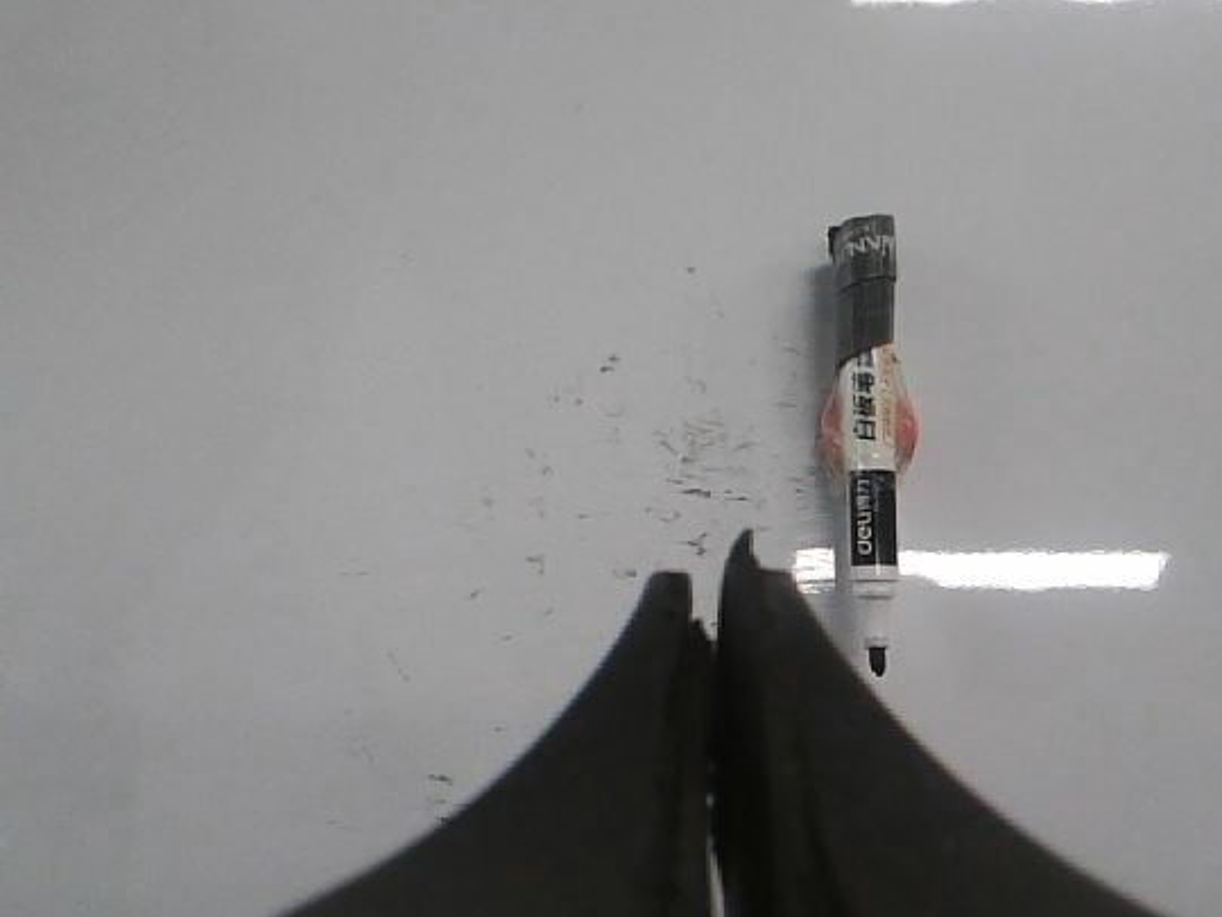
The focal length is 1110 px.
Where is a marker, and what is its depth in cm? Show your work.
Pixel: (867, 426)
Endpoints: (822, 444), (915, 444)
Apparent size = 915 − 822 = 93 px
Real size ≈ 2.8 cm
Distance = focal length × real size ÷ apparent size = 1110 × 2.8 ÷ 93 = 33.4 cm
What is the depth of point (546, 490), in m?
0.35
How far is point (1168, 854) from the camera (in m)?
0.32
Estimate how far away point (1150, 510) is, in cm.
34.2
